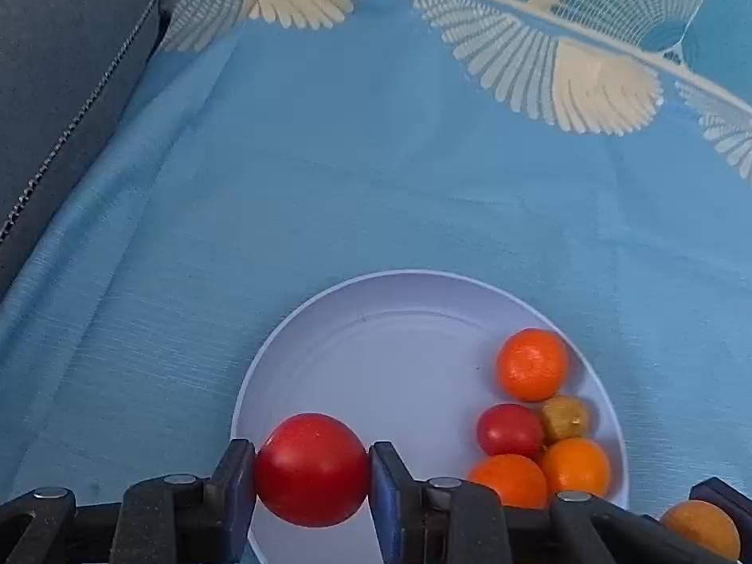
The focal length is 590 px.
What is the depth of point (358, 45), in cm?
43.2
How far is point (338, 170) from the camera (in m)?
0.369
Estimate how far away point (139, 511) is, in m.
0.089
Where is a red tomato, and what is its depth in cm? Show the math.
Location: (311, 468)
Endpoints: (280, 517), (347, 426)
Apparent size = sqrt((347 - 280)^2 + (517 - 426)^2) = 113 px
Physical size ≈ 2.6 cm
Depth = focal length * physical size / apparent size = 590 * 2.6 / 113 = 13.6 cm
